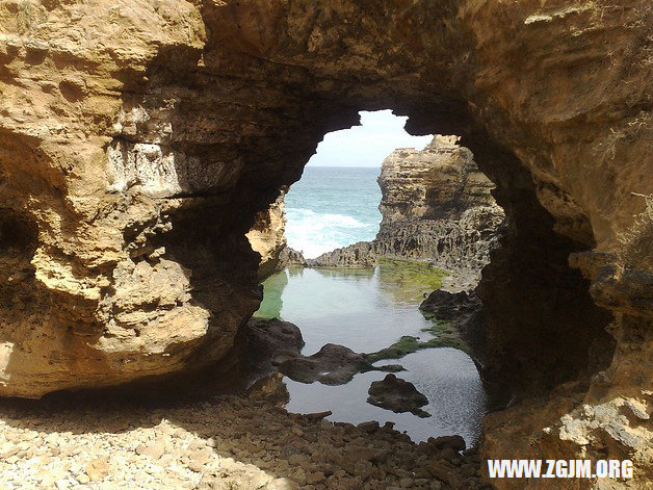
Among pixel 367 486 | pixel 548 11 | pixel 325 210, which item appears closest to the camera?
pixel 548 11

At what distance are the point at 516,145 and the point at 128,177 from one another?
180 inches

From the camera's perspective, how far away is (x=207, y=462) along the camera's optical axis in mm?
6073

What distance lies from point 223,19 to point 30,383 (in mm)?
5210

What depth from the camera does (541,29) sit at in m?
4.44

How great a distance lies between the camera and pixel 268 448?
6.51 m

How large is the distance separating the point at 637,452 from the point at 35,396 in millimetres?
6809

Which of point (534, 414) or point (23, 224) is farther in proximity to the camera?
point (23, 224)

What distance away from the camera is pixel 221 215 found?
849 cm

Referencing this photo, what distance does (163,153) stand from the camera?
660cm

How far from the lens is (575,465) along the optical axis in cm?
373

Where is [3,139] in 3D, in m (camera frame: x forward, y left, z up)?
(5.54, 3.54, 1.15)

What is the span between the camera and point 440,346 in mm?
12212

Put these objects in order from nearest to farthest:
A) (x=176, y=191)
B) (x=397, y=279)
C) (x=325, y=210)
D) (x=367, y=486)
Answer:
1. (x=367, y=486)
2. (x=176, y=191)
3. (x=397, y=279)
4. (x=325, y=210)

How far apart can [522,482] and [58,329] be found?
547cm

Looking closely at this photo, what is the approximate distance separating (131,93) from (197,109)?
968 mm

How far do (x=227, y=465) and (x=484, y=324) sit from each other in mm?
7785

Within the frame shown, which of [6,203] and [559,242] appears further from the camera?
[559,242]

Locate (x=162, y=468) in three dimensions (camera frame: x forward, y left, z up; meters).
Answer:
(5.90, 1.91, -2.61)

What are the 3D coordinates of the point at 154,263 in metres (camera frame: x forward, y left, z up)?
(6.90, 2.35, -0.26)

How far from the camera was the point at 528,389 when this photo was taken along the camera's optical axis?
8.65m

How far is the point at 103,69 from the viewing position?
5.59 metres
